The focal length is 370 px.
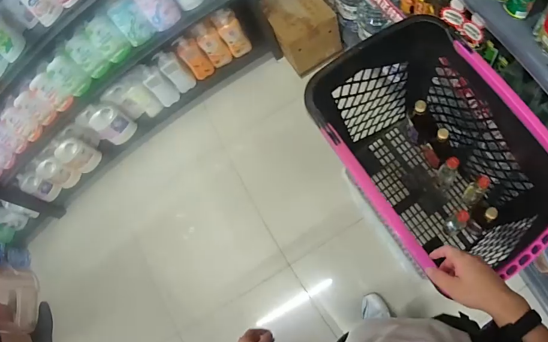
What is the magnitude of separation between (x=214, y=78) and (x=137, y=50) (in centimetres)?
40.6

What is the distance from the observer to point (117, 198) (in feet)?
5.20

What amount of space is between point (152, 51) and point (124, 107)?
0.29 m

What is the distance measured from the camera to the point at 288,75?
159.4 cm

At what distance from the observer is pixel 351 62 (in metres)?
0.76

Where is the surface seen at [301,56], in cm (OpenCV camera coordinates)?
(9.6, -44.8, 139.8)

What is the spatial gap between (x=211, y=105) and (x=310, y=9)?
0.58 metres

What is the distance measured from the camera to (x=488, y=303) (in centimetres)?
39.0

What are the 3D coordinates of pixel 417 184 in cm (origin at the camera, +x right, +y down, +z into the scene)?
(42.5, 4.3, 104.4)

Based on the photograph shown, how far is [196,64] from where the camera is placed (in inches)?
57.17

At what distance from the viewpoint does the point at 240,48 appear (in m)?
1.47

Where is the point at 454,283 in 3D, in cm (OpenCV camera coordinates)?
(23.5, 15.7, 43.8)

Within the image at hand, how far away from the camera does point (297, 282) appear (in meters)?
1.36

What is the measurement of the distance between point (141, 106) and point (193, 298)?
31.57 inches

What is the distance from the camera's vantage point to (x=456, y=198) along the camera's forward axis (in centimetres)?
99.6

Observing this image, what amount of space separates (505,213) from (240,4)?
115.5 cm

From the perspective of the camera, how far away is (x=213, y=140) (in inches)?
58.99

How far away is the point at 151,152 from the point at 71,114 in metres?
0.41
